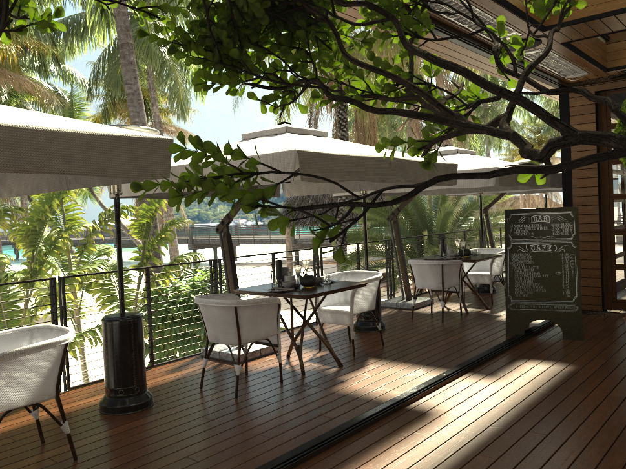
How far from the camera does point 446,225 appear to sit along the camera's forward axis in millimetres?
13802

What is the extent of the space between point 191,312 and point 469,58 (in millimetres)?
7609

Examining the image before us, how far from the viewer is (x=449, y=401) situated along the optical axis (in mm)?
4275

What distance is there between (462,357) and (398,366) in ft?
2.28

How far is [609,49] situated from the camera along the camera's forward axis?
6697 mm

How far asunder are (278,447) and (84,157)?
2091 mm

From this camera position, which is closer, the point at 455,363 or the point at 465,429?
the point at 465,429

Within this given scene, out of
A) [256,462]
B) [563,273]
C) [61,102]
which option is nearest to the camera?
[256,462]

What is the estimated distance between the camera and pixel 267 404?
4.38 m

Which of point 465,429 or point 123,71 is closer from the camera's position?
point 465,429

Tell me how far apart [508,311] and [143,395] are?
397 centimetres

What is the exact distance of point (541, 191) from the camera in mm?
11709

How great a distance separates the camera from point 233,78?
982mm

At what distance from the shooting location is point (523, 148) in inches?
27.3

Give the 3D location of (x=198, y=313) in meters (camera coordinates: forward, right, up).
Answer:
(11.55, -2.31, -1.60)

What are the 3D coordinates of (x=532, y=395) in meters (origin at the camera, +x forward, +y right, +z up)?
(4.32, 1.64, -1.21)

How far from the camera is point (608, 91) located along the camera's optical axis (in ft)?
23.8

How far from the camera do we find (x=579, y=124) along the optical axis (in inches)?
291

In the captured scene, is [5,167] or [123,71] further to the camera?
[123,71]

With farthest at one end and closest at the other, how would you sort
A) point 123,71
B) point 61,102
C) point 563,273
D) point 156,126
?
point 61,102
point 156,126
point 123,71
point 563,273

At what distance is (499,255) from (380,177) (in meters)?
4.11

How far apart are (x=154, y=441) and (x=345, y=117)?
12.4 meters

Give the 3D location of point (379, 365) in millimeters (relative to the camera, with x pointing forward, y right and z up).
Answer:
(5351, 619, -1220)
